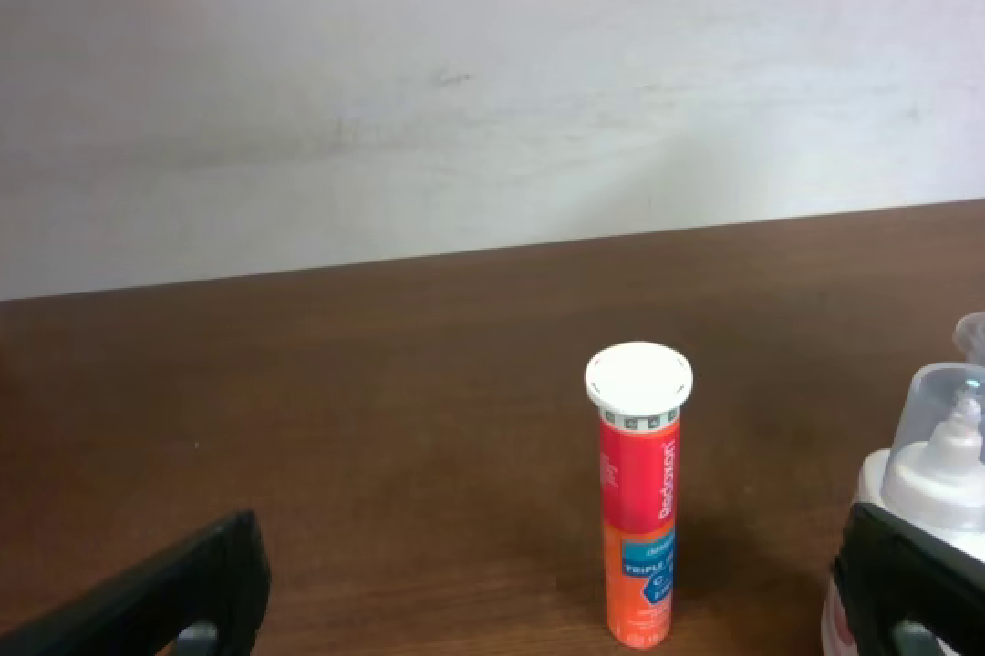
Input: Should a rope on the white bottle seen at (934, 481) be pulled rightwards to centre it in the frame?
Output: No.
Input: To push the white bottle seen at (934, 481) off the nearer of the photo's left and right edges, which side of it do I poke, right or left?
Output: Left.
